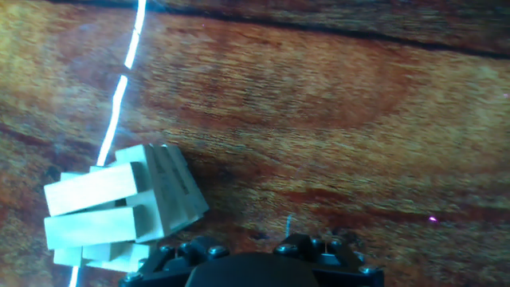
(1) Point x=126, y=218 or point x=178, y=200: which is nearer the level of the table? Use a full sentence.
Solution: Of point x=126, y=218 and point x=178, y=200, point x=178, y=200 is lower.
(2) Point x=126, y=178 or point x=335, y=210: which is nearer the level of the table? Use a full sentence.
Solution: The one that's lower is point x=335, y=210.
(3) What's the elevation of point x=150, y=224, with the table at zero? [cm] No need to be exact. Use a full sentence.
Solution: Point x=150, y=224 is 9 cm above the table.
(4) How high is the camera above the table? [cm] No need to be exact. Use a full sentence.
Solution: The lens's height over the table is 36 cm.
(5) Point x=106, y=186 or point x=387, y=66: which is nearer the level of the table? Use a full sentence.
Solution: Of point x=106, y=186 and point x=387, y=66, point x=387, y=66 is lower.
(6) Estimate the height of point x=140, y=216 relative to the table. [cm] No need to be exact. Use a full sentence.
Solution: Point x=140, y=216 is 10 cm above the table.
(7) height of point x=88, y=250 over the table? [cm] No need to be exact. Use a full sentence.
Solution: Point x=88, y=250 is 9 cm above the table.
